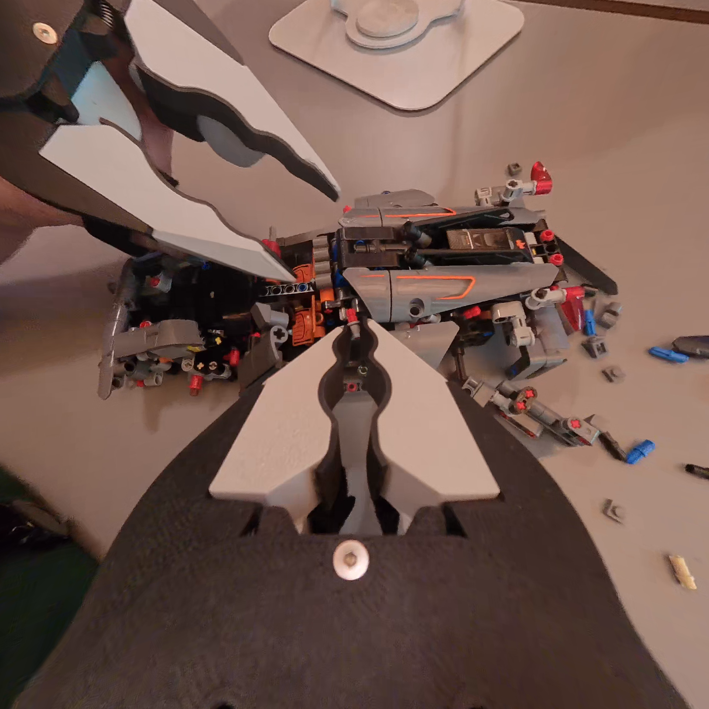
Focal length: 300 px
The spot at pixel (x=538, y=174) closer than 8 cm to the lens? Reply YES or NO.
NO.
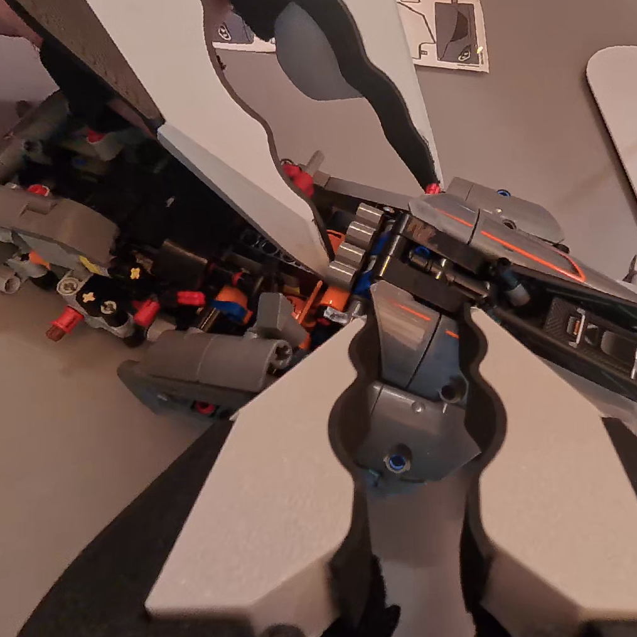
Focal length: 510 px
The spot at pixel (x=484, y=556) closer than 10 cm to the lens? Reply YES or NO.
YES.
